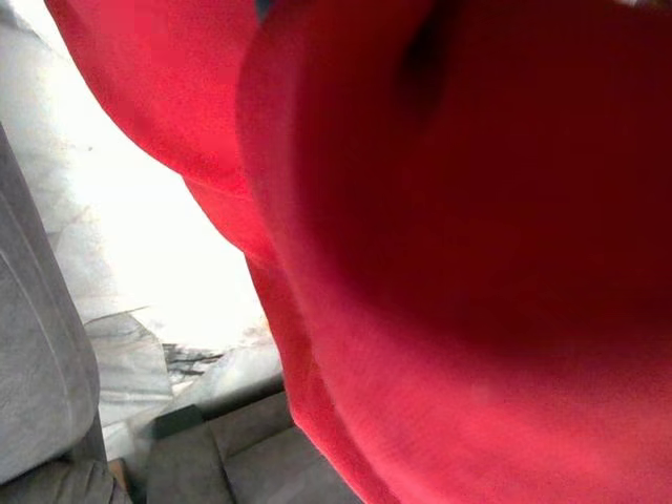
**What depth would a depth sensor at the camera report for point column 180, row 351? [millimetres]**
Close to 1131 millimeters.

**Depth of point column 370, row 356 from the viewer? [millimetres]**
Around 77 millimeters.

**Is point column 130, row 310 more distant from the camera than 400 millimeters? Reply YES or NO.**
YES

**Please tell me the depth of point column 316, row 47 as seen from the camera. [millimetres]**
60 millimeters or so.

**How far apart are point column 586, row 203 and point column 130, row 310 in real space, point to point? [millimetres]**
Around 1038 millimeters.

